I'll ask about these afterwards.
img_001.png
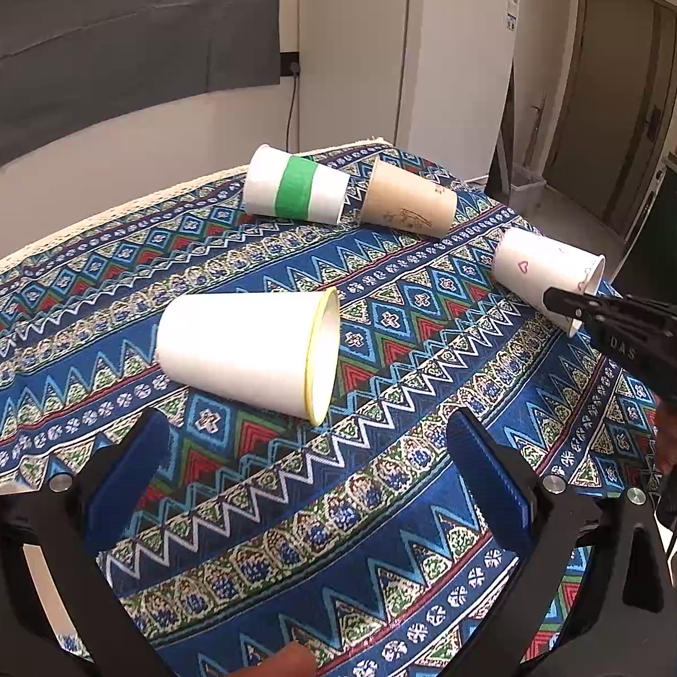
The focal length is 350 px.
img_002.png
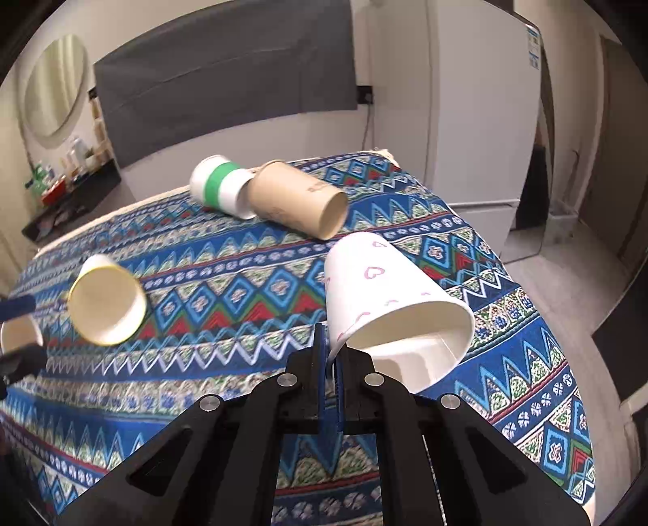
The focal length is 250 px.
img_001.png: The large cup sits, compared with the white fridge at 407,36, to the left in the photo.
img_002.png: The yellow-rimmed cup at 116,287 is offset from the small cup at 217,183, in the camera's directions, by 5 centimetres to the left, 12 centimetres down and 10 centimetres back.
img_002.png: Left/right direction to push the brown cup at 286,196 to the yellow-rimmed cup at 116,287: left.
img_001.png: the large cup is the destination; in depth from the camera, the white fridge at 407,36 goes closer
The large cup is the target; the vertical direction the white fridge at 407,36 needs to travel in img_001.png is down.
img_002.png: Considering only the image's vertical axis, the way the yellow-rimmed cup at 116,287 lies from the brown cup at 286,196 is down.
